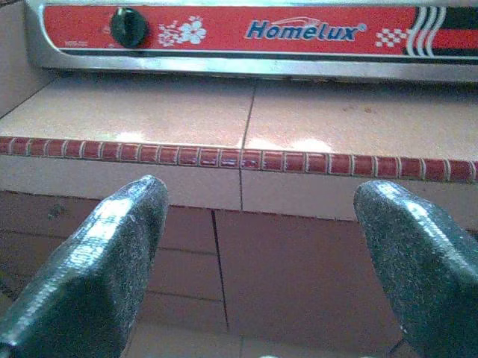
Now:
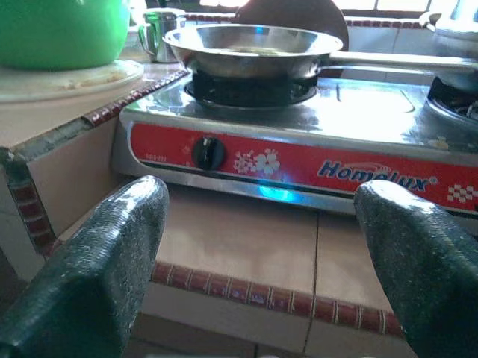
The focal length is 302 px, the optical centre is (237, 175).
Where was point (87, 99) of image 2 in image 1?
out of view
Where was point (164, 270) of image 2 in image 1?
[95, 148]
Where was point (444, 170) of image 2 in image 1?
[372, 13]
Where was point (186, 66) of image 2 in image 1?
out of view
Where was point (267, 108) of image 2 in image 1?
out of view
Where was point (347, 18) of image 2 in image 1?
out of view
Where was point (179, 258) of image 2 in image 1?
[110, 137]
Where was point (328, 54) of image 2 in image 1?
out of view
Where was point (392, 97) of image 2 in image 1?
out of view
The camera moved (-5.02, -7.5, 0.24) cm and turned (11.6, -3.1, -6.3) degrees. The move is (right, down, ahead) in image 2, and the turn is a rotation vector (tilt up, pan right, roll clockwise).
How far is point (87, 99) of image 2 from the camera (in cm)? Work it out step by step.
Same point in image 1: out of view, so can't triangulate
Depth ~ 41.9 cm
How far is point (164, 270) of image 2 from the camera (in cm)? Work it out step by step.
Same point in image 1: (95, 148)
Lens distortion: small
With the camera's turn undone = (95, 148) rotated by (-11.6, 3.1, 6.3) degrees = (115, 195)
Disparity in y = 195 - 270 = -75 px
Pixels from centre = 195 - 175 = 20 px
Depth = (focal length * move down - pixels from centre * move ahead) / disparity = (302 * (-7.5) - 20 * 0.24) / (-75) = (-2265 - 4.8) / (-75) = -2269.8 / (-75) = 30.3 cm
